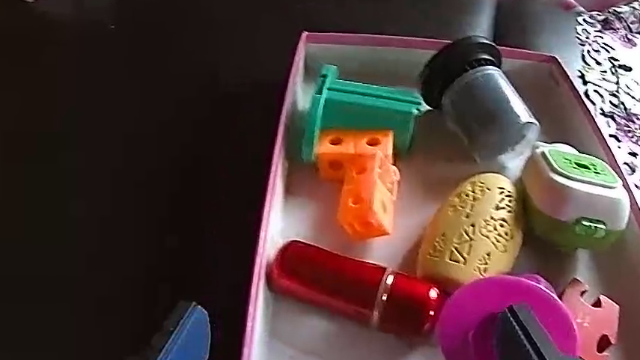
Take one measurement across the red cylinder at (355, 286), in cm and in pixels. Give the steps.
True size ≈ 2.5 cm
Edge pixels: (345, 318), (364, 261)
Size in the image = sqrt((364 - 345)^2 + (318 - 261)^2) = 60 px
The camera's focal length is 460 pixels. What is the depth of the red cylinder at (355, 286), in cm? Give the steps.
Distance from the camera = focal length * true size / size in the image = 460 * 2.5 / 60 = 19.2 cm
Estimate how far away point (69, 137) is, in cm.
27.3
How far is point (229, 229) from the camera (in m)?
0.23
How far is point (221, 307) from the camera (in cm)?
20.2
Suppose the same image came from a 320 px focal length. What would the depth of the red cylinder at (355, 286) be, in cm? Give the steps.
Distance from the camera = focal length * true size / size in the image = 320 * 2.5 / 60 = 13.3 cm
